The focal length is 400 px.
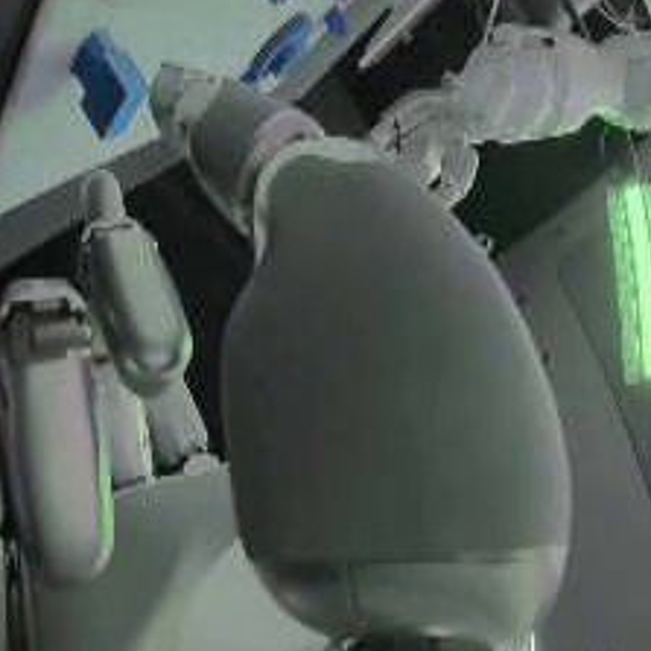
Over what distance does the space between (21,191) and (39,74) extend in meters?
0.073

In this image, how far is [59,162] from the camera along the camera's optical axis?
0.155 metres

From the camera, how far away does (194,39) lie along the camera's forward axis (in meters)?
0.169

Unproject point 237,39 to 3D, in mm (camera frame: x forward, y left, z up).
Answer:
(216, 50, 144)

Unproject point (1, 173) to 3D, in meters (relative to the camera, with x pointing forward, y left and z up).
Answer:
(0.118, 0.131, 0.047)

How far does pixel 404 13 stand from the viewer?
1487 mm

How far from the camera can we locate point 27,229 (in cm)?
19.6

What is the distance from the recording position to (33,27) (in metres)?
0.080

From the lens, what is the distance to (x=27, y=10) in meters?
0.075

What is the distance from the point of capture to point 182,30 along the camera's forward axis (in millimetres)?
151

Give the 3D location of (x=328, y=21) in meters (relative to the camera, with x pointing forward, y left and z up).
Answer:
(0.342, -0.013, 0.235)

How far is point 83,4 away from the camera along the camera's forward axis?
0.086 meters

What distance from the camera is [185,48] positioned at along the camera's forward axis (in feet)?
0.555
